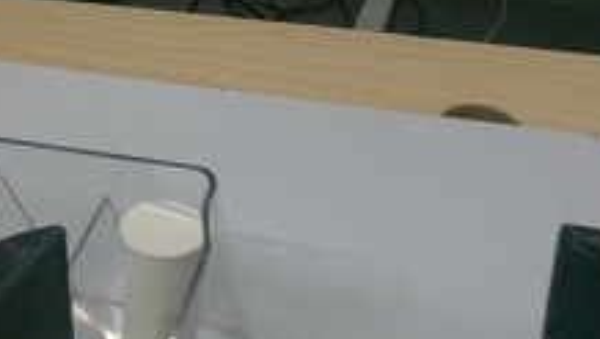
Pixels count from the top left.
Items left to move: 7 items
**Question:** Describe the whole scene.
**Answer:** A clear container with a dark-looking rim stands on a pale surface at the left, with a white cylindrical object showing inside or through it. Dark gripper fingers reach in at the lower left and right edges. A strip of light wood with a round, dark shape at its edge runs behind the surface, and cables lie on a dark area beyond it.

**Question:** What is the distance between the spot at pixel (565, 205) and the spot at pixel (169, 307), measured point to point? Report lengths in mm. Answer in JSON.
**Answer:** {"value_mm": 198}

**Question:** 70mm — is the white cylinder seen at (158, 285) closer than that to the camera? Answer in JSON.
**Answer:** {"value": false}

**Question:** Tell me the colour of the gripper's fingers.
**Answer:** The gripper's fingers are a dark green.

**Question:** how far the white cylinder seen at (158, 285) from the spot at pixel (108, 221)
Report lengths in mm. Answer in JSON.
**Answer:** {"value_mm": 37}

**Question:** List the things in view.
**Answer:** In view are a clear container, a white cylindrical object, two gripper fingers, a pale surface, a light wooden strip, a round dark shape at the strip's edge and some cables.

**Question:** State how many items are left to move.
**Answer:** There are 7 items left to move.

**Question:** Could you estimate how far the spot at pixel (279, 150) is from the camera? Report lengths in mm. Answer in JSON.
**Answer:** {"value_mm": 317}

